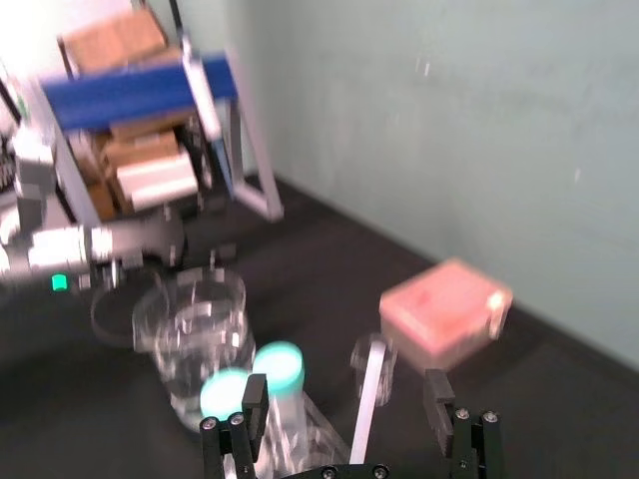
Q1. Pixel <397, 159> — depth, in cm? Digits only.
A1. 95

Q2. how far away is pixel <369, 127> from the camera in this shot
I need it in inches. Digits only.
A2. 39

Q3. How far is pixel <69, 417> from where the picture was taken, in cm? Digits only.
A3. 39

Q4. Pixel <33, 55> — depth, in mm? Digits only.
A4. 2042

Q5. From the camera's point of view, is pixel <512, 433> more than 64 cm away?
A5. Nope

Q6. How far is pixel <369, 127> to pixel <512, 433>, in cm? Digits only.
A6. 80

